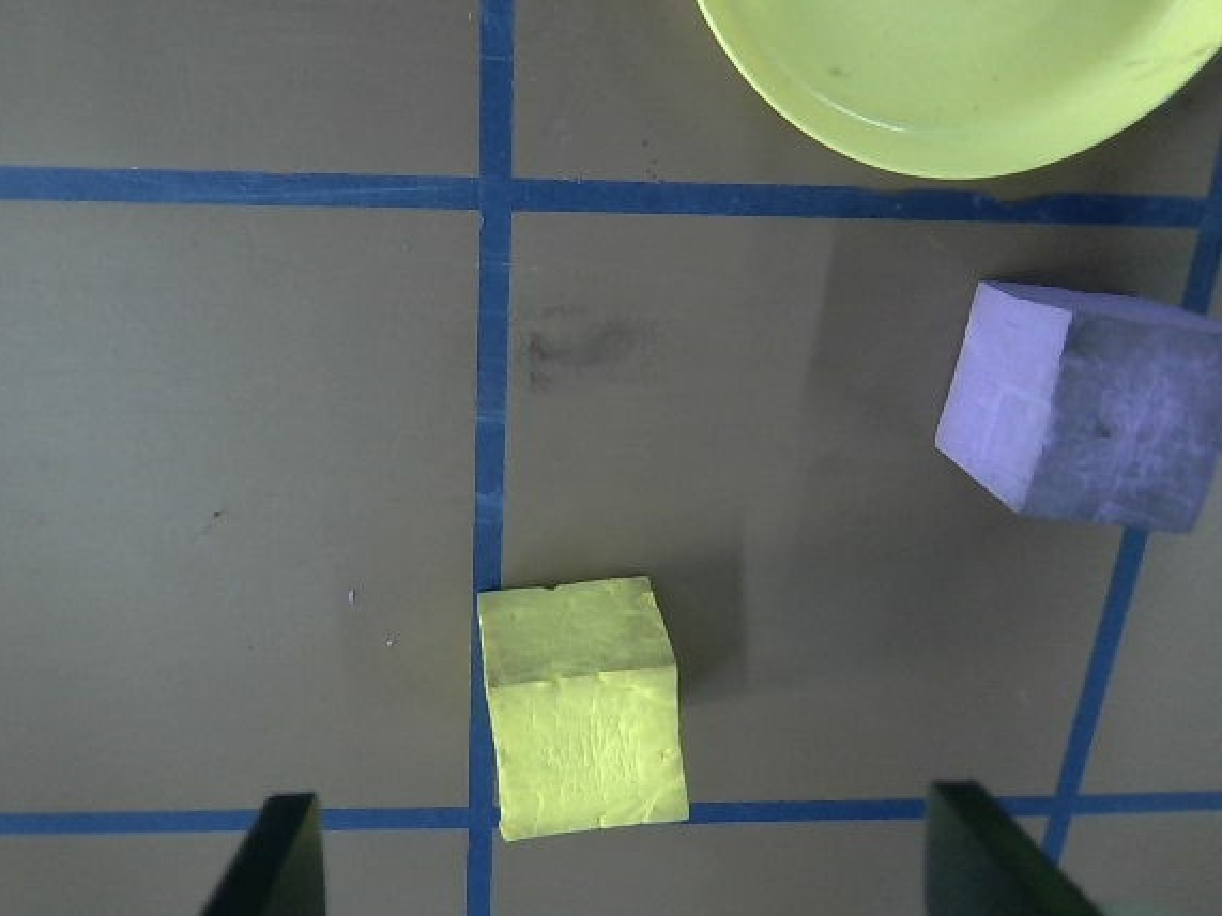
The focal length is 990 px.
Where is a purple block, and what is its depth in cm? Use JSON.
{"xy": [1077, 431], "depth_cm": 28.1}
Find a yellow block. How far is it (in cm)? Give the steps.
Pixel: (581, 709)
Edge pixels: (571, 582), (596, 829)
Size in pixels = sqrt((596 - 571)^2 + (829 - 582)^2) = 248 px
Actual size: about 8.2 cm
Distance = focal length * actual size / size in pixels = 990 * 8.2 / 248 = 32.7 cm
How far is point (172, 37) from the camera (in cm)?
28.6
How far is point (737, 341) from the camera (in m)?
0.328
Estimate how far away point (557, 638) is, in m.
0.322
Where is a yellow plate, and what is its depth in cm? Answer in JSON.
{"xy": [966, 37], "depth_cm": 29.6}
